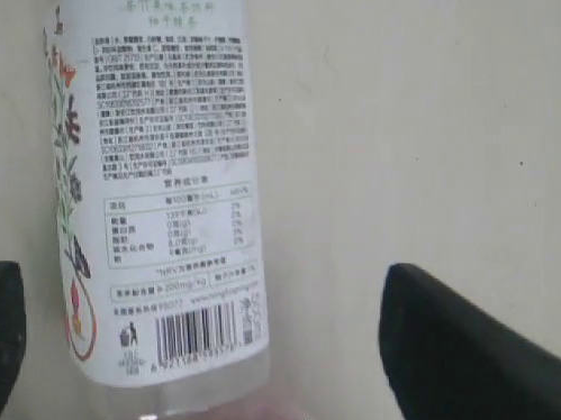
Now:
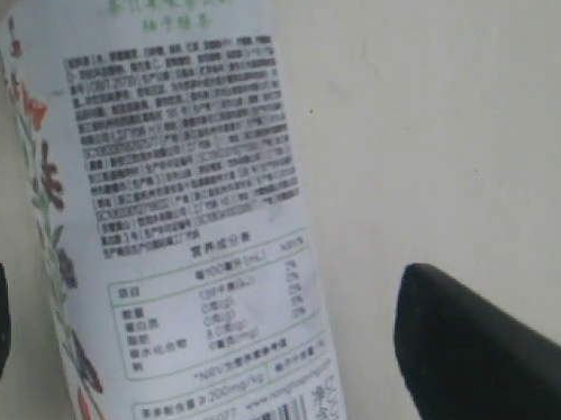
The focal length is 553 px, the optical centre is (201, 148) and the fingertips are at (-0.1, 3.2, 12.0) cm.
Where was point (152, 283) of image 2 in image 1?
[134, 201]
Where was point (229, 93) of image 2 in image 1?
[205, 75]
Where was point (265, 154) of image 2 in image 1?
[226, 123]
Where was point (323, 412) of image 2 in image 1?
[247, 318]
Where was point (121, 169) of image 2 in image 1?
[122, 118]
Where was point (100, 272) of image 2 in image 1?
[99, 189]
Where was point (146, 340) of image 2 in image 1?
[125, 240]
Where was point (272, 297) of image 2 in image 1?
[219, 225]
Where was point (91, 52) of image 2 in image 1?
[111, 35]
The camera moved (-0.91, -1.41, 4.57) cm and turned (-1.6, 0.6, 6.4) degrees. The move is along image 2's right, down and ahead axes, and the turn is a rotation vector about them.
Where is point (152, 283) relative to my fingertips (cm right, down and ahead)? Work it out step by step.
In image 1: (134, 201)
Lens distortion: small
With the camera's turn undone = (134, 201) rotated by (1.6, -0.6, -6.4) degrees = (134, 193)
Parallax in y = 193 - 283 = -90 px
Pixels from centre = 193 - 148 = 45 px
Depth = (focal length * move down - pixels from centre * move ahead) / parallax = (553 * (-1.41) - 45 * 4.57) / (-90) = (-779.73 - 205.65) / (-90) = -985.38 / (-90) = 10.9 cm
Right of the camera = (x - centre x) * depth / focal length = (152 - 201) * 10.9 / 553 = -1.0 cm
Down from the camera = (y - centre y) * depth / focal length = (283 - 148) * 10.9 / 553 = 2.7 cm
Offset = (right, down, depth) - fingertips = (-1.0, 2.7, 10.9) - (-0.1, 3.2, 12.0) = (-0.9, -0.5, -1.1) cm
Between the fingers? yes
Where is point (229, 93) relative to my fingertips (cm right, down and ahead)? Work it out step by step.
In image 1: (205, 75)
Lens distortion: small
With the camera's turn undone = (205, 75) rotated by (1.6, -0.6, -6.4) degrees = (190, 60)
Parallax in x = 190 - 229 = -39 px
Pixels from centre = 190 - 201 = -11 px
Depth = (focal length * move right - pixels from centre * move ahead) / parallax = (553 * (-0.91) - (-11) * 4.57) / (-39) = (-503.23 - (-50.27)) / (-39) = -452.96 / (-39) = 11.6 cm
Right of the camera = (x - centre x) * depth / focal length = (229 - 201) * 11.6 / 553 = 0.6 cm
Down from the camera = (y - centre y) * depth / focal length = (93 - 148) * 11.6 / 553 = -1.2 cm
Offset = (right, down, depth) - fingertips = (0.6, -1.2, 11.6) - (-0.1, 3.2, 12.0) = (0.7, -4.4, -0.4) cm
Between the fingers? no
